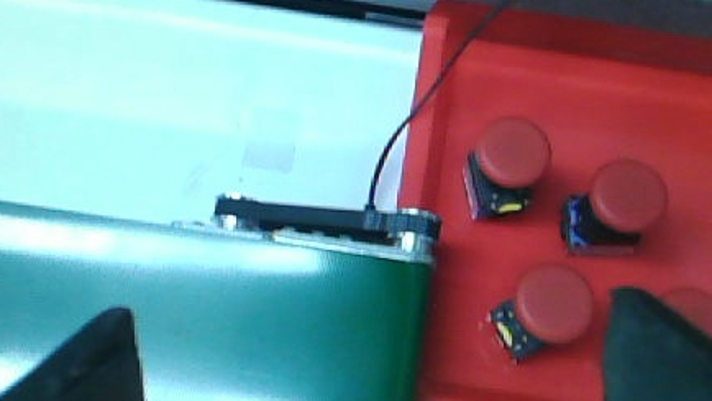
Could you tell me the width of the red button @ x=555, y=298? Use cm. Format: JSON
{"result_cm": 3.6}

Let me know the depth of the red button @ x=555, y=298. Use cm. Format: JSON
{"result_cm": 38.0}

